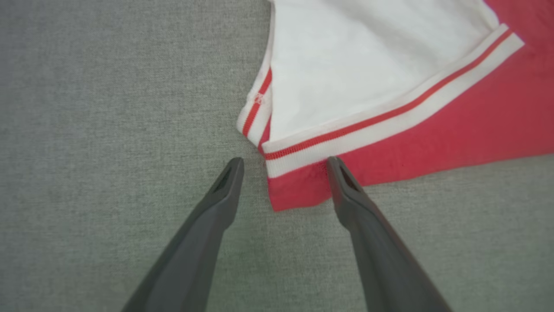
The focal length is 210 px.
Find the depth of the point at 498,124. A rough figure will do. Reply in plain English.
In this image, the depth of the point at 498,124 is roughly 12 cm.
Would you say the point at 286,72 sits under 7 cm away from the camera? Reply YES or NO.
NO
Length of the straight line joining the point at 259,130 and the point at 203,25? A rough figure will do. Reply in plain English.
Going straight from the point at 259,130 to the point at 203,25 covers 7 cm.
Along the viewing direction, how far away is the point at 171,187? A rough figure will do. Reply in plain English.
The point at 171,187 lies at roughly 11 cm from the camera.
